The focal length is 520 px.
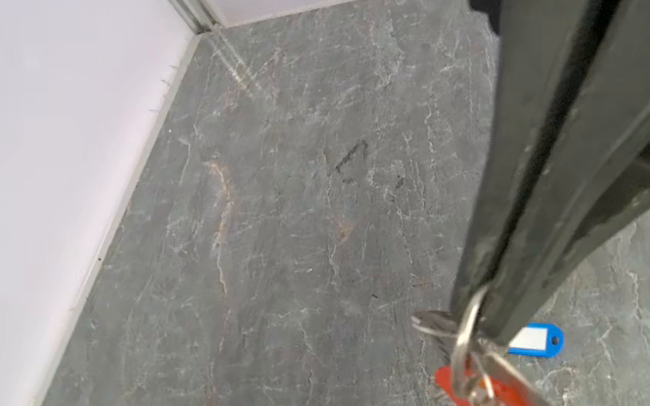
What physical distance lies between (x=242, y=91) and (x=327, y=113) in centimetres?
14.2

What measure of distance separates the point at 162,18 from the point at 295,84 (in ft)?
0.869

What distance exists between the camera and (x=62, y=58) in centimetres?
66.8

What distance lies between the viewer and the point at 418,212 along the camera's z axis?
1.510 ft

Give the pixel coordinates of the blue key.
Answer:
(535, 340)

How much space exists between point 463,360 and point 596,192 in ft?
0.135

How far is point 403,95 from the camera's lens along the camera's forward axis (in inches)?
21.50

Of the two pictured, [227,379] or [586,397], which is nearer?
[586,397]

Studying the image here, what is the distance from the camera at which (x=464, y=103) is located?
1.651 ft

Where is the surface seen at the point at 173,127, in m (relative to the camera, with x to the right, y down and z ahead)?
(-0.182, -0.083, 0.706)

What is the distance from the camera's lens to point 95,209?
66.9 centimetres

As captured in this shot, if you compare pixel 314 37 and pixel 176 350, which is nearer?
pixel 176 350

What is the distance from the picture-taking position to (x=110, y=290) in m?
0.599

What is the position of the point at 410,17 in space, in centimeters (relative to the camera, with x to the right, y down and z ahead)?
(10.1, -19.1, 60.6)

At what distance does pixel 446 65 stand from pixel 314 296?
0.853 feet

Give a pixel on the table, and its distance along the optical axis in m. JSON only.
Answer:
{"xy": [254, 301], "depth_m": 0.495}

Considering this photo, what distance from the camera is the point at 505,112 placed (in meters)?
0.103

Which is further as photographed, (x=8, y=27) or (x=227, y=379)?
(x=8, y=27)

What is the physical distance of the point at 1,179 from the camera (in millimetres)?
596
